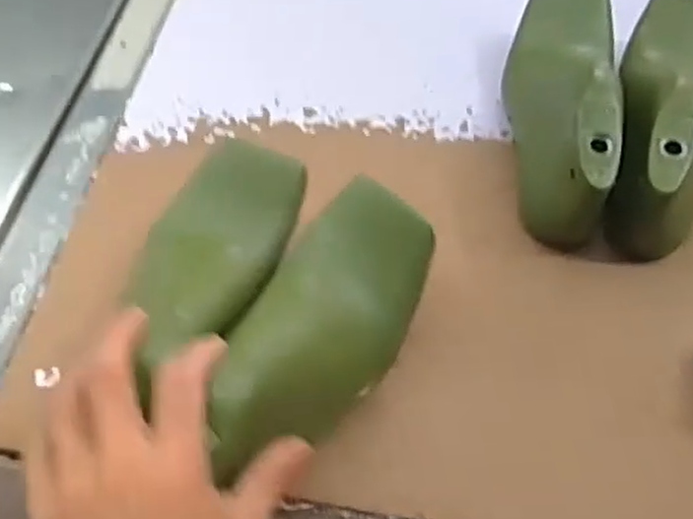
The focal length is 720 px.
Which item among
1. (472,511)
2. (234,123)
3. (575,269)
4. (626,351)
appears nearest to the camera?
(472,511)

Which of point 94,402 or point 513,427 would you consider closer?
point 94,402

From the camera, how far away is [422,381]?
462mm

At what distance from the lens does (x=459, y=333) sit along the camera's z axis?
474mm

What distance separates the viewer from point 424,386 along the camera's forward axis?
460mm

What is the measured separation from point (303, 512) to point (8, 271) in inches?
10.03

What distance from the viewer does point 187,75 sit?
59.8cm

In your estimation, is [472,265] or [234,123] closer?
[472,265]

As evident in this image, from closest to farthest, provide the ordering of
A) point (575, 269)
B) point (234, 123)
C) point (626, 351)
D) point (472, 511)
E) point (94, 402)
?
point (94, 402) < point (472, 511) < point (626, 351) < point (575, 269) < point (234, 123)

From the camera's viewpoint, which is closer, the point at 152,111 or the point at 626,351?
the point at 626,351

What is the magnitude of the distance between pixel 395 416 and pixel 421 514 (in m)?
0.056

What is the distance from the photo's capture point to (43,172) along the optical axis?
0.531m

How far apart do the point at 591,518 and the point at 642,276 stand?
0.546 feet

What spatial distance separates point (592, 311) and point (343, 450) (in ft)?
0.611

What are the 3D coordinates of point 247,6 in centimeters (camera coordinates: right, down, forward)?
(-9.6, -24.4, 65.6)

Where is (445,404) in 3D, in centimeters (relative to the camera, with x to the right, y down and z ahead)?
(5.7, 8.5, 45.5)

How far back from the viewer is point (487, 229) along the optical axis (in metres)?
0.527

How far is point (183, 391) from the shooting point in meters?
0.320

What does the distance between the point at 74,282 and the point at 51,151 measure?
0.125 m

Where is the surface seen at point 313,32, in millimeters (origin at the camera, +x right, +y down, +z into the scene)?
(-31, -212, 643)

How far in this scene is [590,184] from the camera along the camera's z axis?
448mm

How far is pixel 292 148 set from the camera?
0.558 meters

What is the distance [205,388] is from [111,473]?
0.052m
